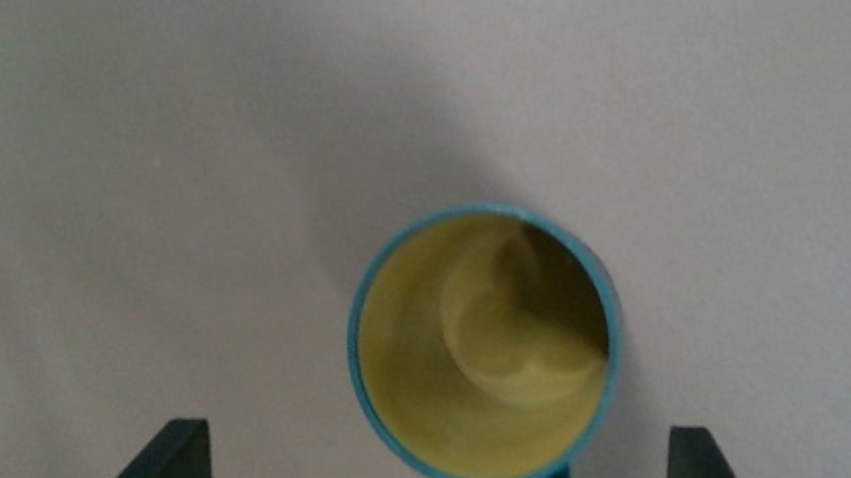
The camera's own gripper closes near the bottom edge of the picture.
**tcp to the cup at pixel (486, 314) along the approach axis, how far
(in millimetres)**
158

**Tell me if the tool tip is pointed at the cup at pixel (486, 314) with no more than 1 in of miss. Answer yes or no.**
yes

